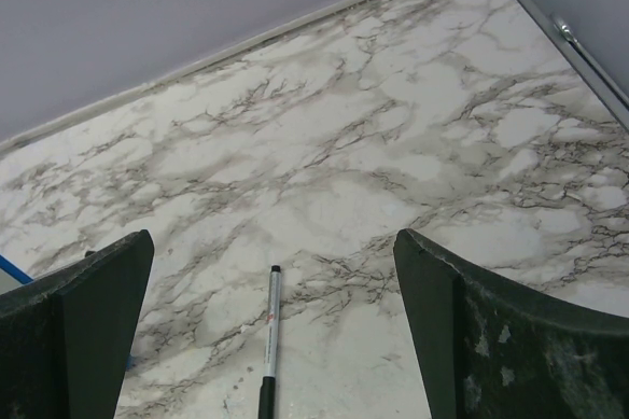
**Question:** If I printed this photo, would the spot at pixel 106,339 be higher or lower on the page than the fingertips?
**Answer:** Lower.

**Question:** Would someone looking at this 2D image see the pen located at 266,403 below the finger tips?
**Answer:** Yes.

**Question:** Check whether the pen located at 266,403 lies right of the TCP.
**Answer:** No.

